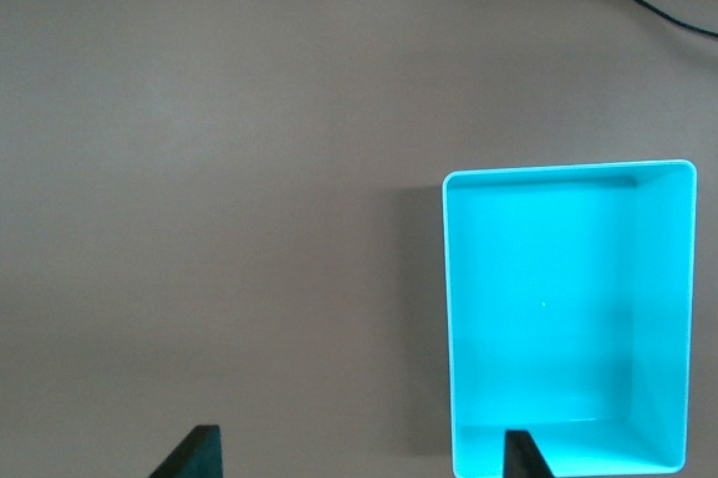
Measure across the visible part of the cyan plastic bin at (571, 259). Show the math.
Actual size ≈ 25.6 cm
Edge pixels: (448, 325), (690, 316)
Size in pixels = √((690 − 448)² + (325 − 316)²) = 242 px
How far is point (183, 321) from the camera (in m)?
0.59
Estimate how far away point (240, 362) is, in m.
0.60
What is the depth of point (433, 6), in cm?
53.5
